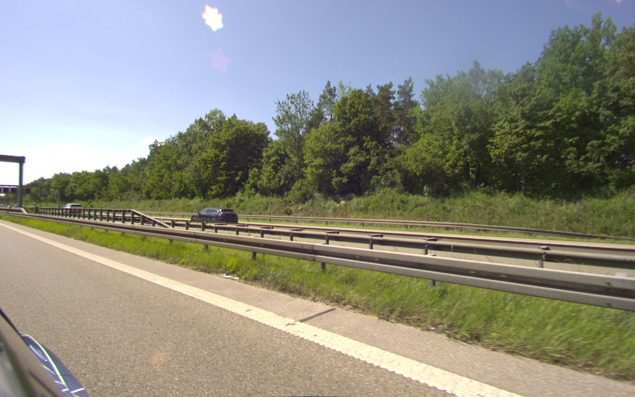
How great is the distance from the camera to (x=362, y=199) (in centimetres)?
3494

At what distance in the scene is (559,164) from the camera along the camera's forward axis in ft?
78.5

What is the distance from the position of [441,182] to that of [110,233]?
27592 mm

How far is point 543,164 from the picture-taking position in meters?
24.3

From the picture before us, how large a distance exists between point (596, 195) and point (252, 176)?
127 ft

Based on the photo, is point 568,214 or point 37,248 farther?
point 568,214

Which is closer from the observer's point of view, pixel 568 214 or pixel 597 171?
pixel 568 214

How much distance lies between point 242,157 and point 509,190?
126ft

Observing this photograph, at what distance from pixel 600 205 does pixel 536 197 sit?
4.66 metres

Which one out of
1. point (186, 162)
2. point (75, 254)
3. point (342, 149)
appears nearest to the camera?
point (75, 254)

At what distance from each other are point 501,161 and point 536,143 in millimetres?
2947

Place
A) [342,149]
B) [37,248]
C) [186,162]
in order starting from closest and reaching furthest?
[37,248]
[342,149]
[186,162]

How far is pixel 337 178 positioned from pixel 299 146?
9506 millimetres

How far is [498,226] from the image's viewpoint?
2352 centimetres

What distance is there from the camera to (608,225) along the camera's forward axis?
64.5 ft

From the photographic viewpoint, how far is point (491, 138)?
29.1m

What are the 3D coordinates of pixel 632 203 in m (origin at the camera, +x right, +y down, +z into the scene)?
(19.38, 0.37, 20.02)

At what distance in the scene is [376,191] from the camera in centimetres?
3424

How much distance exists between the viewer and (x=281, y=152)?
160ft

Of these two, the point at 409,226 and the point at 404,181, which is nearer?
the point at 409,226

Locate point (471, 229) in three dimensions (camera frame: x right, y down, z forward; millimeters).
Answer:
(10575, 2055, 21900)

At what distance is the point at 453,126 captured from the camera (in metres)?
29.1

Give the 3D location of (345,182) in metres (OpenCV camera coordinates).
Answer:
(3.65, -1.60, 36.40)
